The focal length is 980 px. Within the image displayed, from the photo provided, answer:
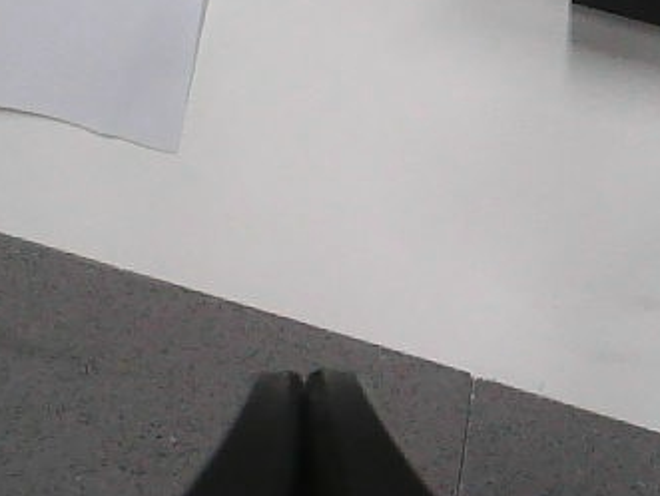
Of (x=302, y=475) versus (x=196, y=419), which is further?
(x=196, y=419)

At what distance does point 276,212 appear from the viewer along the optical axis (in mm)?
674

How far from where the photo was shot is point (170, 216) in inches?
27.34

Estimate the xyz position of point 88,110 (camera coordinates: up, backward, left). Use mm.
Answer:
(92, -655, 161)

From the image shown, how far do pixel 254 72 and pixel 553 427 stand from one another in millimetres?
314

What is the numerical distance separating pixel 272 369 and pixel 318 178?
5.34 inches

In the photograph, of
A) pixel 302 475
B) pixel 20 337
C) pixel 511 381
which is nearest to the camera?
pixel 302 475

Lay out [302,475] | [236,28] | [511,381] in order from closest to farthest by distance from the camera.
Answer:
[302,475], [236,28], [511,381]

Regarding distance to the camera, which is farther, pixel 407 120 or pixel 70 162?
pixel 70 162

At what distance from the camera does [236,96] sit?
0.628 meters

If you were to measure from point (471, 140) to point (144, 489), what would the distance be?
0.286 meters

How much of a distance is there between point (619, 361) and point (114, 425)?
33.7cm

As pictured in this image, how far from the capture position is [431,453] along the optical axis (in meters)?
0.647

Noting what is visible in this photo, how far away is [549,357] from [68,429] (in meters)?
0.323

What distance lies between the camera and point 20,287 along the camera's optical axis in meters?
0.694

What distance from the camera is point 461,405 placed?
2.249ft

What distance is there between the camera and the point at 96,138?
0.671m

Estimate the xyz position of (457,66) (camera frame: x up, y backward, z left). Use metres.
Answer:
(0.108, -0.584, -0.076)

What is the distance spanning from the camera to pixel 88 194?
2.297 feet

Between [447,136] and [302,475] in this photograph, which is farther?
[447,136]

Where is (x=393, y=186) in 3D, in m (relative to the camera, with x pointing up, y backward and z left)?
(0.040, -0.641, -0.042)

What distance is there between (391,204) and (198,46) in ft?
0.529

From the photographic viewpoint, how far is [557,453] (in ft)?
2.191
